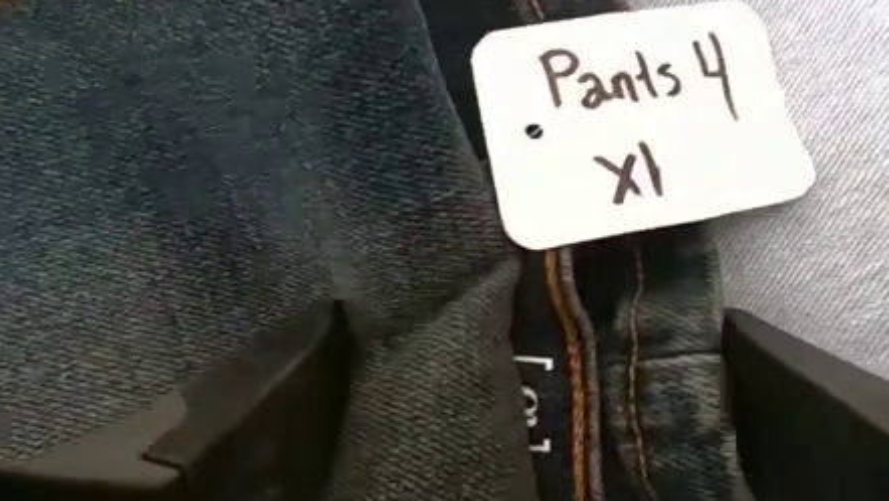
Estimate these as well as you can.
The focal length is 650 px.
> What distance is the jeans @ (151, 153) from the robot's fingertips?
Approximately 0.081 m.
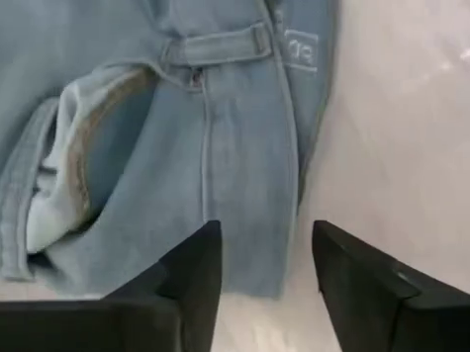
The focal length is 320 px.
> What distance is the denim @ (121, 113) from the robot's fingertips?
Approximately 0.105 m.
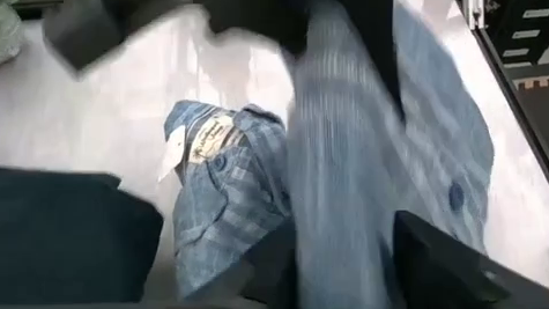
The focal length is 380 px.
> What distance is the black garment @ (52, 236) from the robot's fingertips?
Approximately 0.249 m.
